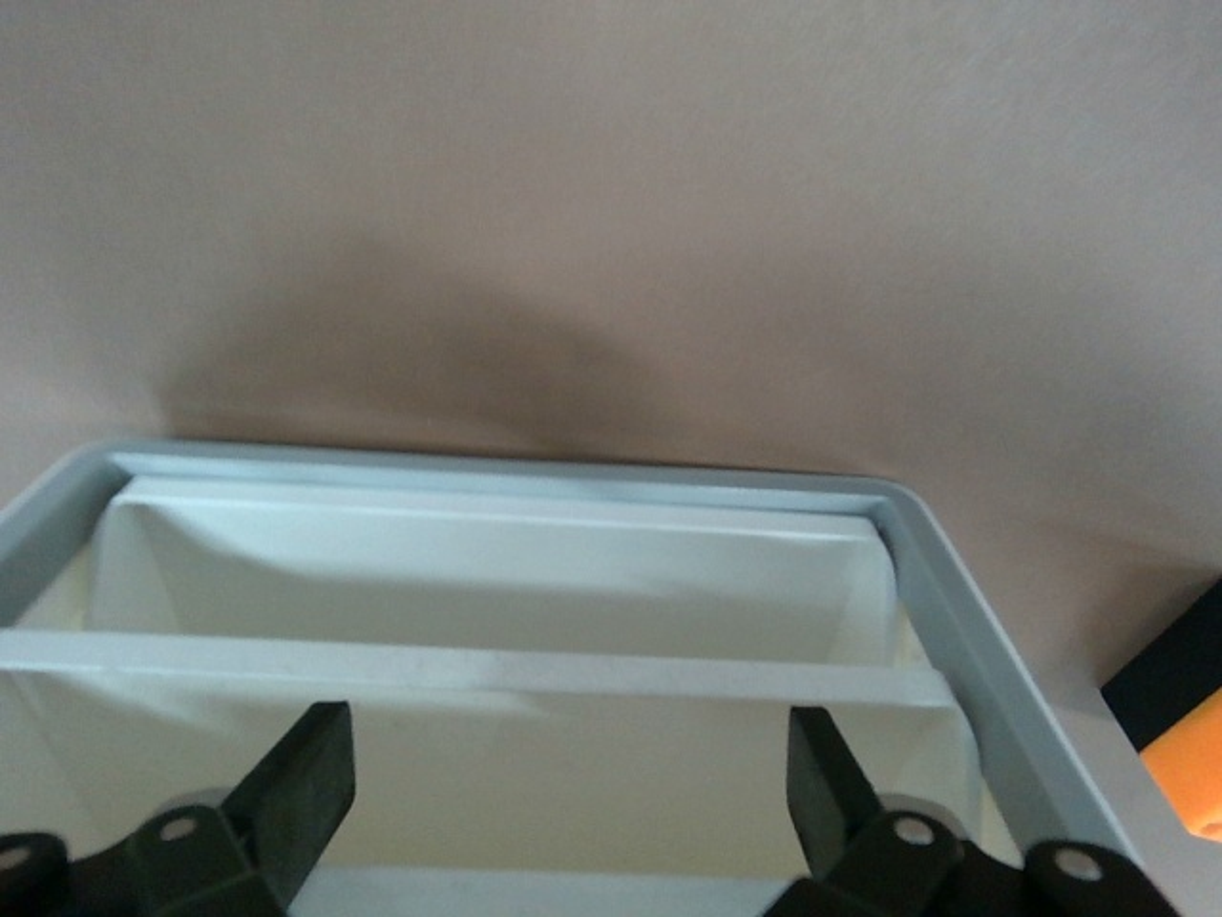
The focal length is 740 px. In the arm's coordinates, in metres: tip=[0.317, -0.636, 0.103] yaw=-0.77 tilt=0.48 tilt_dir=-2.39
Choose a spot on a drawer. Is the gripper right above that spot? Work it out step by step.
Drawer: at (497, 574)
Where the gripper would land: (577, 662)
Error right in the image ≈ -0.032 m
Error up in the image ≈ -0.027 m (as if seen from straight overhead; perspective puts the point's pixel above the landing spot)
Image right, in the arm's axes = (cos(yaw), sin(yaw)) = (cos(-0.77), sin(-0.77)) = (0.718, -0.696)
Image up, in the arm's axes = (-sin(yaw), cos(yaw)) = (0.696, 0.718)
Move = error right × image right + error up × image up = -0.032 × (0.718, -0.696) + (-0.027) × (0.696, 0.718) = (-0.042, 0.003) m
Target = tip + move = (0.317, -0.636) + (-0.042, 0.003) = (0.275, -0.633) m
Distance to move = √((-0.042)² + 0.003²) = 0.042 m
Lined up (within 0.02 m)? 0.042 ≥ 0.02, so no
